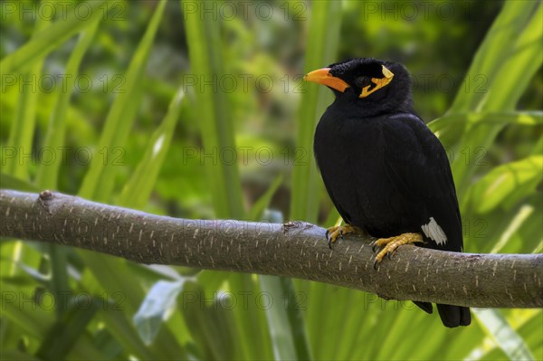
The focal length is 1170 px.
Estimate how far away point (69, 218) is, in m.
0.979
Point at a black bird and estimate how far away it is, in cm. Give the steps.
Pixel: (386, 165)
Edges: (341, 63), (455, 326)
Apparent size = √((455 − 341)² + (326 − 63)²) = 287 px
Real size ≈ 25.0 cm
Depth = focal length × real size / apparent size = 1170 × 25.0 / 287 = 101.9 cm
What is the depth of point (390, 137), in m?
1.019
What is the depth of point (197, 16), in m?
1.193
